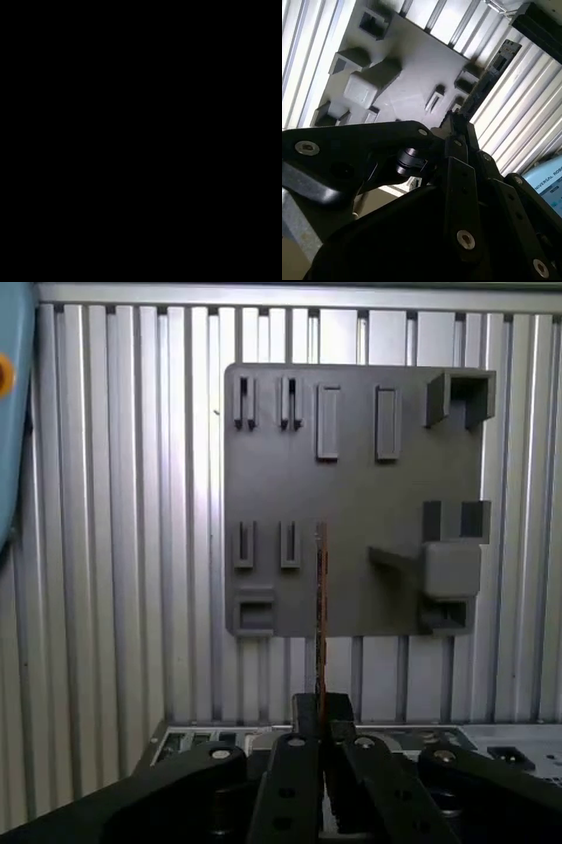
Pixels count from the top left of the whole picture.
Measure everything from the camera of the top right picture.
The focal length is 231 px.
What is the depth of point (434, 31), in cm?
32.6
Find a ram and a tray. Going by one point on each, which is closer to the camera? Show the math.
Ram: pixel (490, 72), depth ~ 15.1 cm
Tray: pixel (412, 64), depth ~ 34.2 cm
Compare the depths: 15.1 < 34.2
Closer: ram
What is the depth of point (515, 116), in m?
0.384
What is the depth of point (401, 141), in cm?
9.8
